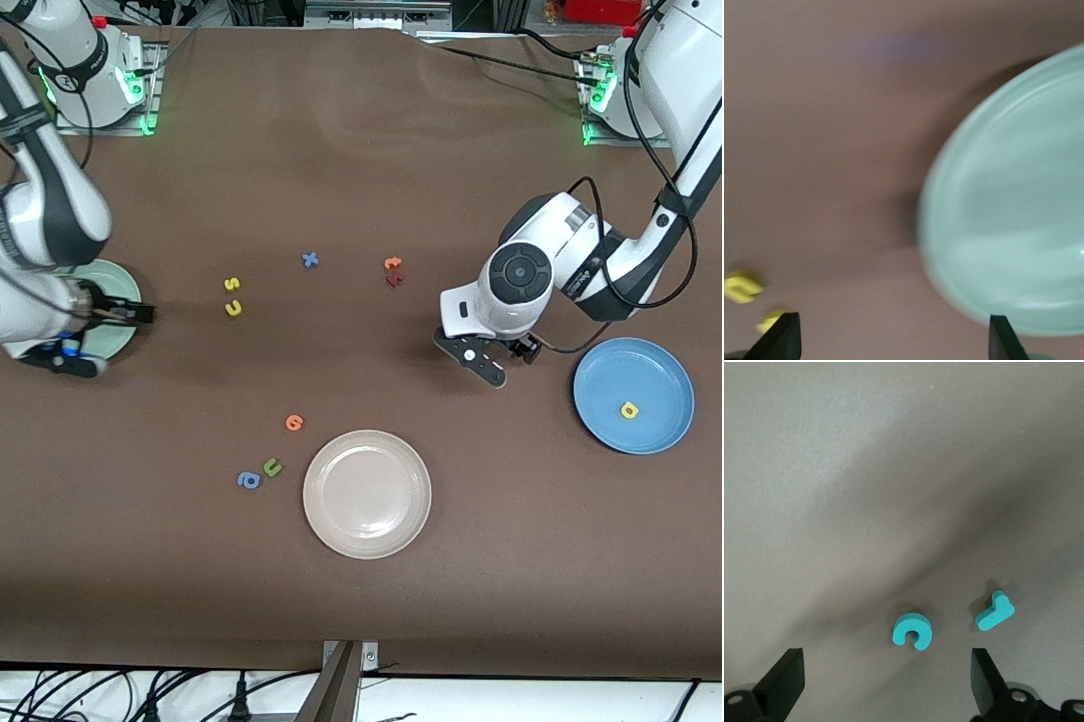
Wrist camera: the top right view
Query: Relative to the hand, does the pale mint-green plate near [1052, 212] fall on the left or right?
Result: To line up with the pale mint-green plate near [1052, 212], the gripper must shift right.
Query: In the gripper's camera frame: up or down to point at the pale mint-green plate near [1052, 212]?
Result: As shown by the wrist cam, the gripper reaches the pale mint-green plate near [1052, 212] in aim by moving up.
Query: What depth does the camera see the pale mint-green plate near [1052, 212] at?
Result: By my estimate, the pale mint-green plate near [1052, 212] is 21.0 cm from the camera.
